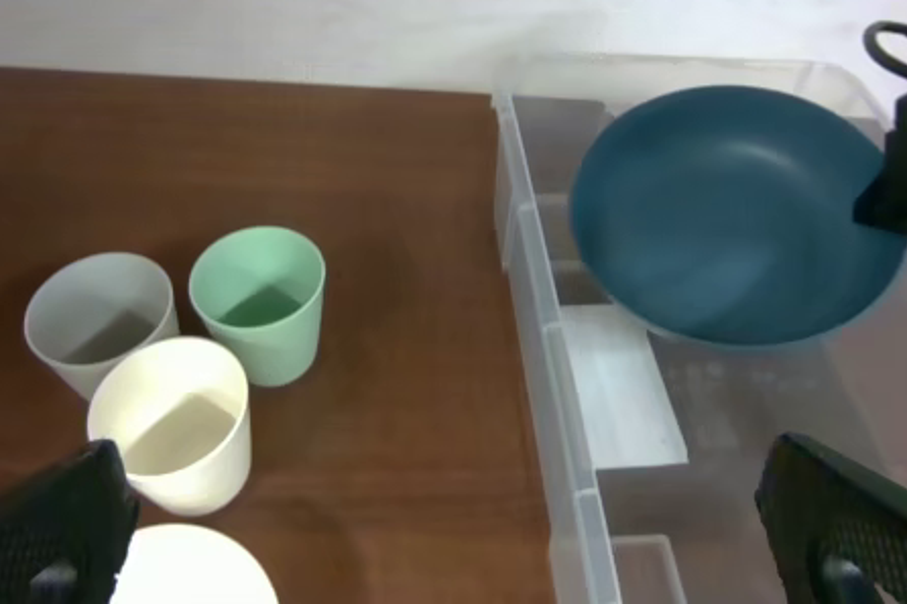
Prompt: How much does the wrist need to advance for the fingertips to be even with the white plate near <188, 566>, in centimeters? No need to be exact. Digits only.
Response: 15

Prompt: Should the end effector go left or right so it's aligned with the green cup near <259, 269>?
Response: left

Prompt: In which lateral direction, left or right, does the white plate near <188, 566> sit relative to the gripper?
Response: left

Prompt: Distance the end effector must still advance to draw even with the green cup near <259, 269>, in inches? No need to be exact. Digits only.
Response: 12

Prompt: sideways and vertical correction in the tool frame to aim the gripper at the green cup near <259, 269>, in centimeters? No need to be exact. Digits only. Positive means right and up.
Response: [-12, -13]

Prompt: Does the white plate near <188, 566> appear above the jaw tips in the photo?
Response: no

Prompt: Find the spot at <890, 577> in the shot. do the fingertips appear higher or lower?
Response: higher

